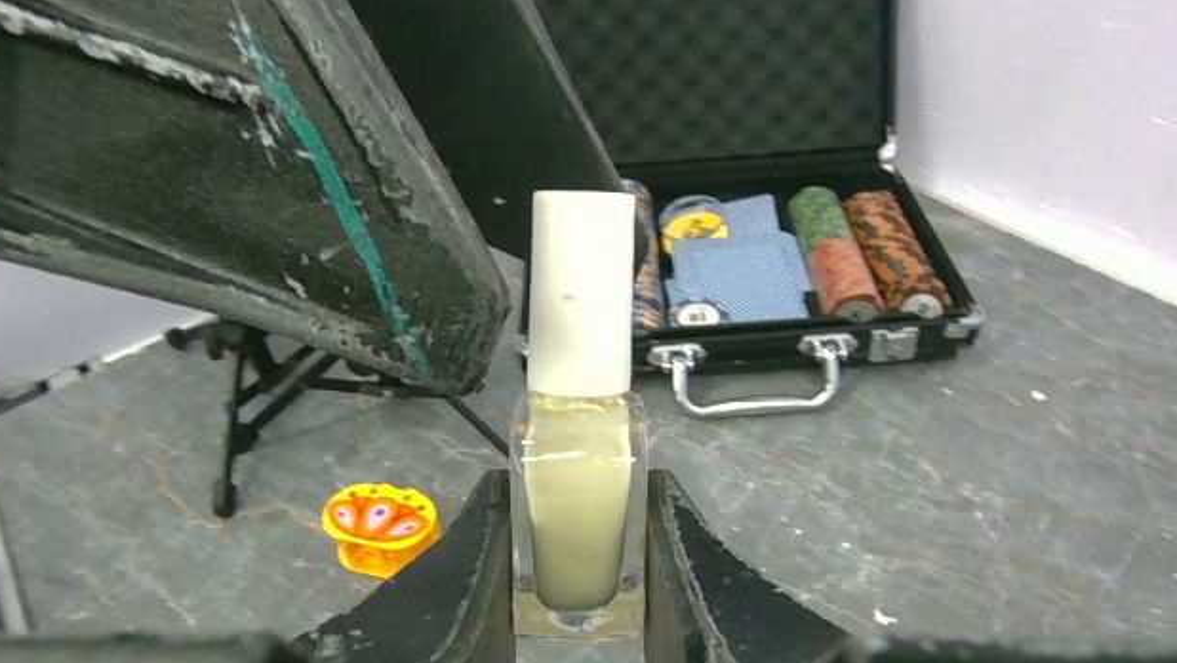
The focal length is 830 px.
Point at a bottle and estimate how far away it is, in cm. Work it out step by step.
Location: (578, 500)
Opposite edges: (578, 191), (578, 637)
Apparent size = 637 - 191 = 446 px
Actual size ≈ 6.5 cm
Depth = focal length × actual size / apparent size = 830 × 6.5 / 446 = 12.1 cm
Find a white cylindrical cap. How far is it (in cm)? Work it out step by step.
Location: (583, 220)
Opposite edges: (578, 397), (583, 193)
Apparent size = √((583 - 578)² + (397 - 193)²) = 204 px
Actual size ≈ 3.0 cm
Depth = focal length × actual size / apparent size = 830 × 3.0 / 204 = 12.2 cm
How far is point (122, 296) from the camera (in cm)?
66.8
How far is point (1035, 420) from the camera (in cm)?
50.2
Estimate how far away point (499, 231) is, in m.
0.17
